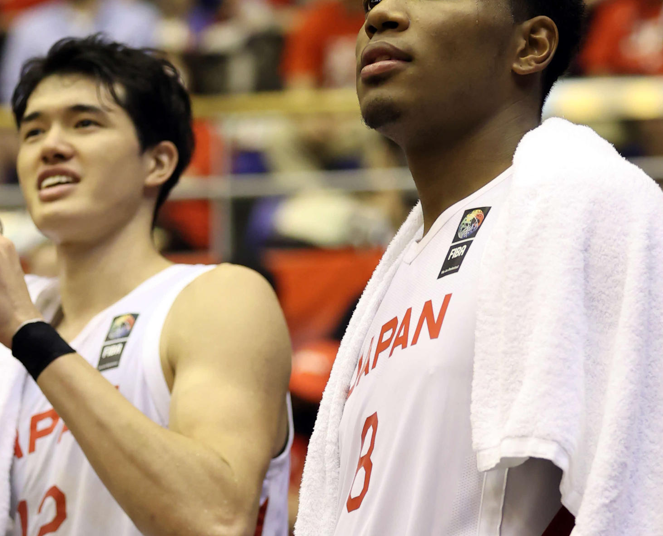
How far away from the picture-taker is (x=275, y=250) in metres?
6.24

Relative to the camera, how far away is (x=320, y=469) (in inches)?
92.9

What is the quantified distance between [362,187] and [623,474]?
4.56 m

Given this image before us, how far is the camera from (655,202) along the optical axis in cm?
196

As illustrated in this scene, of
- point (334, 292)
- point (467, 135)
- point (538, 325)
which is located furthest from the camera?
point (334, 292)

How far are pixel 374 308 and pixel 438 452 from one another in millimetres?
497

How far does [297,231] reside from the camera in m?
6.25

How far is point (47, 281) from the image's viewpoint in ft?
10.9

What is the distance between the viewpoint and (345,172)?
6.38 meters

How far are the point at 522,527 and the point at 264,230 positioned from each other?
4.51m

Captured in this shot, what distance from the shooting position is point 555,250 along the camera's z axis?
189 centimetres

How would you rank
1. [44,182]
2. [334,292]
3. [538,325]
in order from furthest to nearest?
[334,292], [44,182], [538,325]

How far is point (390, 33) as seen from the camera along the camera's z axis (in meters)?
2.24

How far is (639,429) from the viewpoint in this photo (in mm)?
1814

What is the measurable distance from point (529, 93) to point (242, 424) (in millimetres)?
826

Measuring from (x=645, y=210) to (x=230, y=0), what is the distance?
7218 millimetres

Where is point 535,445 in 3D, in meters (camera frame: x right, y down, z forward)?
(0.27, 0.24, 1.77)

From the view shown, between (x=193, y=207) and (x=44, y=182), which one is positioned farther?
(x=193, y=207)

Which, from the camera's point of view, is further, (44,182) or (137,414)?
(44,182)

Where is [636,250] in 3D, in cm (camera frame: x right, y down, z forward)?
(43, -3, 189)

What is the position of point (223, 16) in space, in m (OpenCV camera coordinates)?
(-0.72, -1.69, 8.76)

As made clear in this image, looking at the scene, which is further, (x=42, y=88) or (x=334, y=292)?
(x=334, y=292)

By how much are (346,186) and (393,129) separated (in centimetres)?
408
